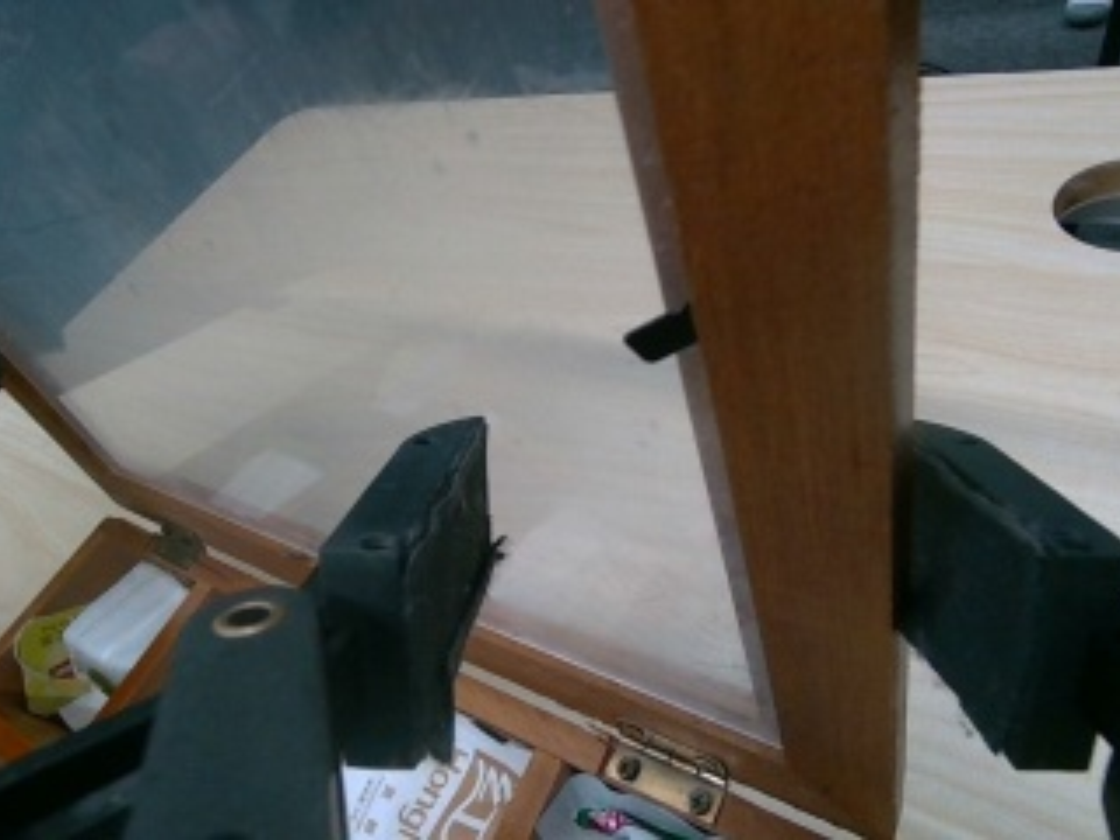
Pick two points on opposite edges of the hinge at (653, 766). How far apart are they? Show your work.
Real span ~ 2.4 cm
Endpoints: (611, 746), (722, 799)
Span in pixels = sqrt((722 - 611)**2 + (799 - 746)**2) = 123 px
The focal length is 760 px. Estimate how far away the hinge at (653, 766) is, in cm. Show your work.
Depth = focal length * real span / span in pixels = 760 * 2.4 / 123 = 14.8 cm
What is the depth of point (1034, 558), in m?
0.066
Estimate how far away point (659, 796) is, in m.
0.147
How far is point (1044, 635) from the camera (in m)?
0.067
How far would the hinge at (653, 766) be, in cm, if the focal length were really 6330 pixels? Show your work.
Depth = focal length * real span / span in pixels = 6330 * 2.4 / 123 = 123.5 cm
